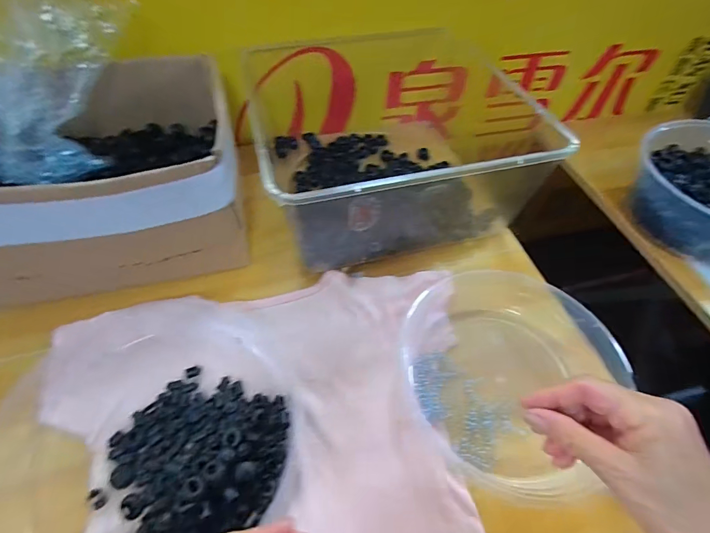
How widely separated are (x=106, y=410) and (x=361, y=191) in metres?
0.293

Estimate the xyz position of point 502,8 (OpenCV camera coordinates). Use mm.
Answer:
(360, -627, 924)

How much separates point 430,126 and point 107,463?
585 mm

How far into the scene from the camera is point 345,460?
31.5cm

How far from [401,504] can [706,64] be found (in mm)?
905

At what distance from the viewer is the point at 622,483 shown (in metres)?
0.224

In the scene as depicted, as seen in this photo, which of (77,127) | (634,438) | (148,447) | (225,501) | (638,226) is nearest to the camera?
(634,438)

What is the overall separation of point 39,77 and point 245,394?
0.394m

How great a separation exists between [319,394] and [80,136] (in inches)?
17.51

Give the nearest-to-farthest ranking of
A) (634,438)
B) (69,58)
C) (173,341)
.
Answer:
(634,438)
(173,341)
(69,58)

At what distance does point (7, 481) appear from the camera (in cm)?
29.2

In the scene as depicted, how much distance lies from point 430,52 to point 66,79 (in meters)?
0.461

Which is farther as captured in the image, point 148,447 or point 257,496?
point 148,447

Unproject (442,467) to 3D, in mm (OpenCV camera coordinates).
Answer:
(73, 167, 315)

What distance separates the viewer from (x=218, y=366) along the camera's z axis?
362 millimetres

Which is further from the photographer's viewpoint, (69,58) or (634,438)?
(69,58)

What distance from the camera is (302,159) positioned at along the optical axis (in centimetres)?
55.2

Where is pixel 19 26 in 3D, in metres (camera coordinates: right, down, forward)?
(-0.343, -0.245, 0.389)

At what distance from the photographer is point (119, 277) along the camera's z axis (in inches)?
15.80

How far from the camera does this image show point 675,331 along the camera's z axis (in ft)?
2.436

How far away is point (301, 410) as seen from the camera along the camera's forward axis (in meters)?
0.333

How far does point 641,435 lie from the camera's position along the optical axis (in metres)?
0.223

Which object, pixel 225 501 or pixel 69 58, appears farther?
pixel 69 58
